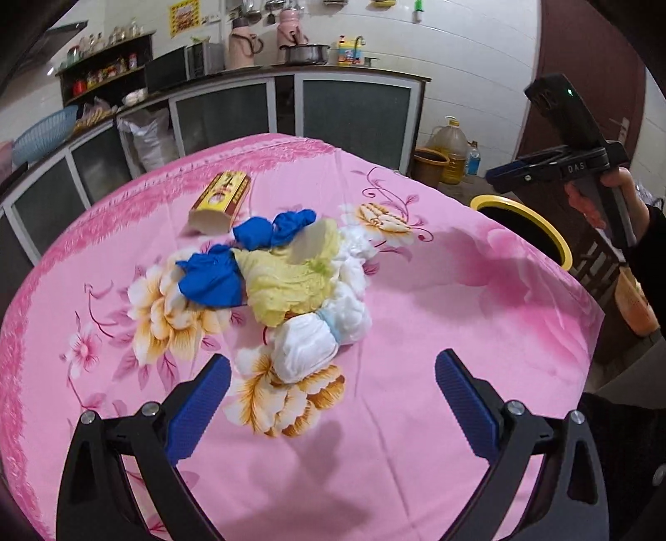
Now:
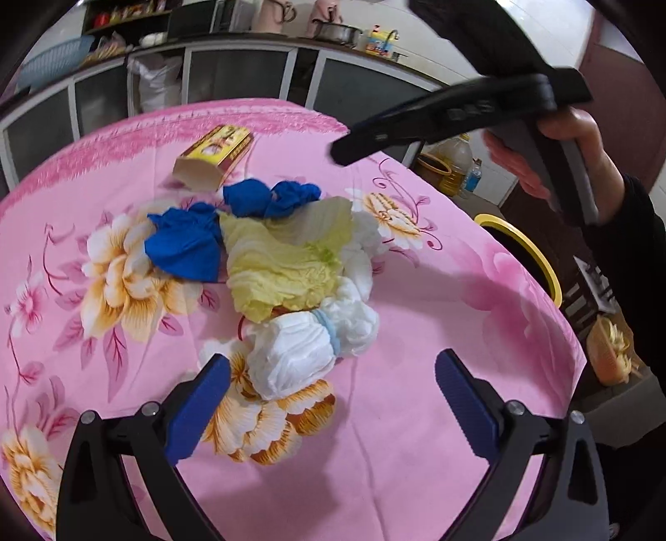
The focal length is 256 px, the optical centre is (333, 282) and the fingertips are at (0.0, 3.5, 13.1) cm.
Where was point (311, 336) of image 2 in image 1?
[313, 329]
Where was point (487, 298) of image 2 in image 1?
[482, 274]
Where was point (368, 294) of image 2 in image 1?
[363, 291]
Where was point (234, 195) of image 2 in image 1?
[242, 233]
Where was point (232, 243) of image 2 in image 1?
[247, 272]
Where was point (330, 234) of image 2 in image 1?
[323, 250]
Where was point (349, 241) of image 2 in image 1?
[338, 252]
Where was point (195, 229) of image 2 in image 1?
[217, 267]
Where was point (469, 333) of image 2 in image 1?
[466, 309]
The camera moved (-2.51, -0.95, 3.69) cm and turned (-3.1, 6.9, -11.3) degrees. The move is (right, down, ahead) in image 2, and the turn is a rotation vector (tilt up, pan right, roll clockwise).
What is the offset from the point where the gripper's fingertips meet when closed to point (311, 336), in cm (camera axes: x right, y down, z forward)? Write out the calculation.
Match in image 1: (313, 329)
Lens distortion: small
Without the rotation = (313, 329) rotated by (3.1, -6.9, 11.3) degrees = (274, 308)
Parallax in x = 274 - 311 = -37 px
Pixels from centre = 274 - 333 = -59 px
Depth = (focal length · move right - pixels from centre · move ahead) / parallax = (256 · (-2.51) - (-59) · 3.69) / (-37) = (-642.56 - (-217.71)) / (-37) = -424.85 / (-37) = 11.5 cm
Right of the camera = (x - centre x) · depth / focal length = (311 - 333) · 11.5 / 256 = -1.0 cm
Down from the camera = (y - centre y) · depth / focal length = (336 - 282) · 11.5 / 256 = 2.4 cm
From the fingertips = (right, down, depth) - fingertips = (-1.0, 2.4, 11.5) - (0.0, 3.5, 13.1) = (-1.0, -1.1, -1.6) cm
Between the fingers? maybe
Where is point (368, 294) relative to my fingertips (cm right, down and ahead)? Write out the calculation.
Match in image 1: (363, 291)
Lens distortion: small
Without the rotation = (363, 291) rotated by (3.1, -6.9, 11.3) degrees = (331, 280)
Parallax in x = 331 - 368 = -37 px
Pixels from centre = 331 - 333 = -2 px
Depth = (focal length · move right - pixels from centre · move ahead) / parallax = (256 · (-2.51) - (-2) · 3.69) / (-37) = (-642.56 - (-7.38)) / (-37) = -635.18 / (-37) = 17.2 cm
Right of the camera = (x - centre x) · depth / focal length = (368 - 333) · 17.2 / 256 = 2.4 cm
Down from the camera = (y - centre y) · depth / focal length = (294 - 282) · 17.2 / 256 = 0.8 cm
From the fingertips = (right, down, depth) - fingertips = (2.4, 0.8, 17.2) - (0.0, 3.5, 13.1) = (2.4, -2.7, 4.1) cm
Between the fingers? no
